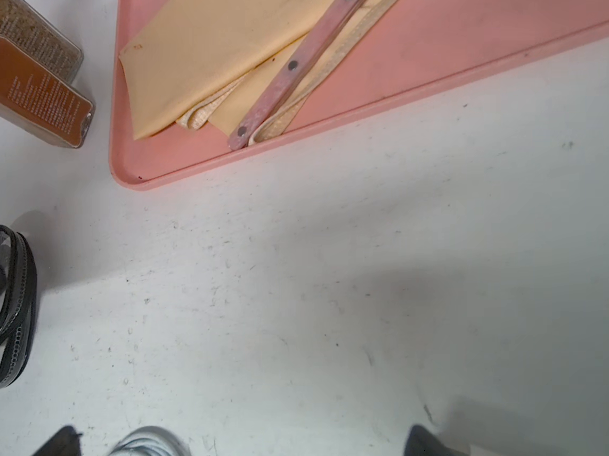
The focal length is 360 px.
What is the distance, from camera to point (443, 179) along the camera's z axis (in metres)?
0.188

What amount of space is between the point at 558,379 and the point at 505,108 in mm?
112

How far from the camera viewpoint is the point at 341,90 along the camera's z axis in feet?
0.704

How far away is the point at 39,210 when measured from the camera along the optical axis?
10.98 inches

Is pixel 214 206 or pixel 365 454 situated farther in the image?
pixel 214 206

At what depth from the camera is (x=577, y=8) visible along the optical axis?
0.190 m

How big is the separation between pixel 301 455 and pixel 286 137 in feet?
0.516

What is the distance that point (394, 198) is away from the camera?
19.2cm

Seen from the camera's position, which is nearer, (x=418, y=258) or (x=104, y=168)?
(x=418, y=258)

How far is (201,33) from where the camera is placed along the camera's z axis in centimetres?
25.2

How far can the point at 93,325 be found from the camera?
228mm

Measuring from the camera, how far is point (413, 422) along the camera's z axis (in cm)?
16.3

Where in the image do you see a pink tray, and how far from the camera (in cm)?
(509,35), 19.5 cm

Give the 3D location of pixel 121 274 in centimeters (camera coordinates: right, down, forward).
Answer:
(-12.8, 3.0, 23.2)

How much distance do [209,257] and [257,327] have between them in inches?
2.03

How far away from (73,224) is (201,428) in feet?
0.598

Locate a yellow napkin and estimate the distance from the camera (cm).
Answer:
(232, 25), 24.5 cm

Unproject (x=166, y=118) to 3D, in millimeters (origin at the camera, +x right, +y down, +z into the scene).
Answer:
(-95, -70, 233)

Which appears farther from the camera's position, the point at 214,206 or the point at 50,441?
the point at 214,206
